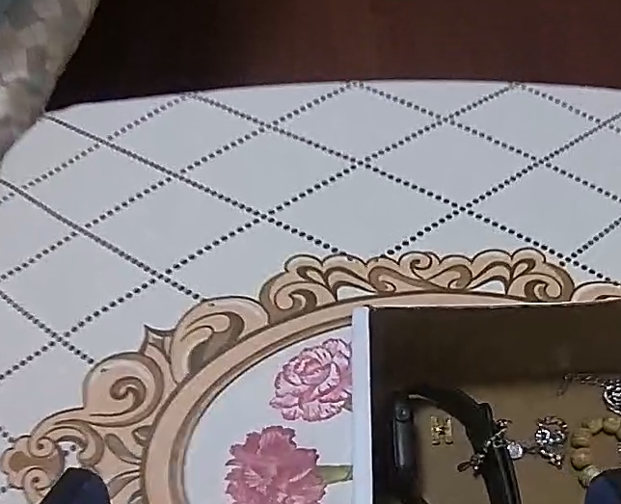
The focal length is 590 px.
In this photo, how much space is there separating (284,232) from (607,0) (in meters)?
1.250

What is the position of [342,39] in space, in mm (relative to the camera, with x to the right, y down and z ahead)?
(59, -413, 1099)

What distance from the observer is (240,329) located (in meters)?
0.281

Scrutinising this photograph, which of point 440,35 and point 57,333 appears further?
point 440,35

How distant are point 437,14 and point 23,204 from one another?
1015 millimetres

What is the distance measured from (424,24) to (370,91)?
0.853 meters

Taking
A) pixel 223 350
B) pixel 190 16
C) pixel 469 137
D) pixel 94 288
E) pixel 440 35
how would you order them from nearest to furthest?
pixel 223 350, pixel 94 288, pixel 469 137, pixel 440 35, pixel 190 16

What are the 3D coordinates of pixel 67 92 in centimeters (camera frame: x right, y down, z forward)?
(-47.8, -31.9, 107.2)

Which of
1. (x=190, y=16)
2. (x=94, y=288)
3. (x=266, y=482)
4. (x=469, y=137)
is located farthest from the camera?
(x=190, y=16)

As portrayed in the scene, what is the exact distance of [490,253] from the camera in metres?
0.294

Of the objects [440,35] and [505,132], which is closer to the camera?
[505,132]

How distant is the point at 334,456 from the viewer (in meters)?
0.245

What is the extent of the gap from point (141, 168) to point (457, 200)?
0.601ft

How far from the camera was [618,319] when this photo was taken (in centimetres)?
20.6

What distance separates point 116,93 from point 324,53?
0.399m

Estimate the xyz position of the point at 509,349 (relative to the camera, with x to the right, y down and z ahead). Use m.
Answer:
(0.080, 0.038, 0.226)

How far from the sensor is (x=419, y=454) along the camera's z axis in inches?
9.44

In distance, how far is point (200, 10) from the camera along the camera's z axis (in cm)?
118.6

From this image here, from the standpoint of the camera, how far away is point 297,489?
238 millimetres

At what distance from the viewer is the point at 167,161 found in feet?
1.124

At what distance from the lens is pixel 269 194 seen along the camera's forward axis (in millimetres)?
323

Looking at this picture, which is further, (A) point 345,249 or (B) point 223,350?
(A) point 345,249

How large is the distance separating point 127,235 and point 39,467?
0.435 ft
